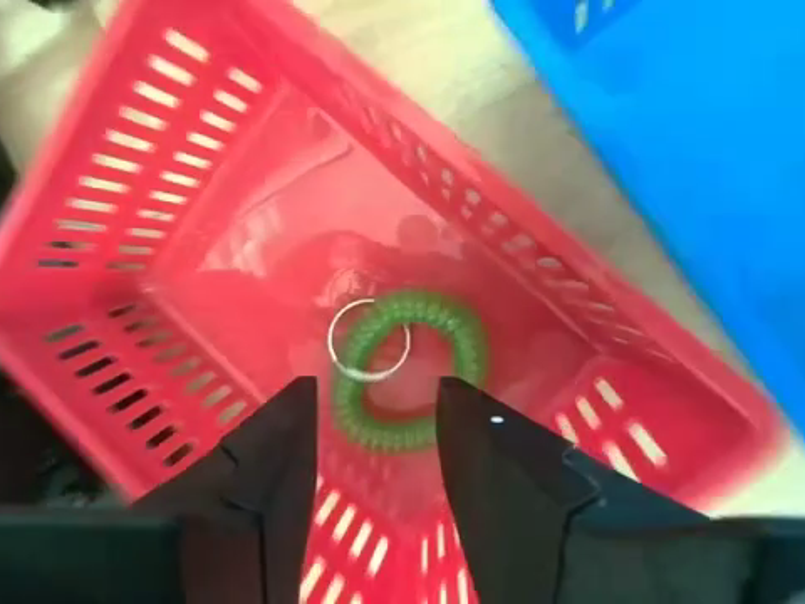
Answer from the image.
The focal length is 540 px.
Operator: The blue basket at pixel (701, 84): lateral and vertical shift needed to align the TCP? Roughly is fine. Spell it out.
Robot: Three inches right, two inches up
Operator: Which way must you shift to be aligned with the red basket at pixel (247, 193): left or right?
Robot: Left
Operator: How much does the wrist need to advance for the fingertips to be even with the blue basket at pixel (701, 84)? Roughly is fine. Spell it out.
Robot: Two inches
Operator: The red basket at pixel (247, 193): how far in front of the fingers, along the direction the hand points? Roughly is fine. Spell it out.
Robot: Three inches
